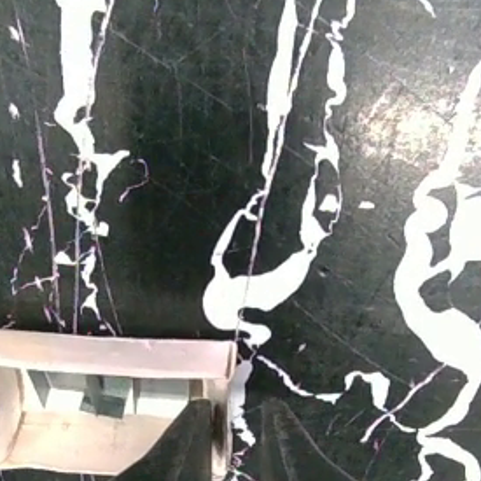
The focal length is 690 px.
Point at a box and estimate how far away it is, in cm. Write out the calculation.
Position in the image: (79, 406)
Opposite edges: (97, 473), (105, 338)
Size in the image = sqrt((105 - 97)^2 + (473 - 338)^2) = 135 px
Actual size ≈ 3.0 cm
Depth = focal length * actual size / size in the image = 690 * 3.0 / 135 = 15.3 cm
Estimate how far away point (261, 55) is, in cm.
11.8
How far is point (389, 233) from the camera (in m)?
0.136
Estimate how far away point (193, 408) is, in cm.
14.0
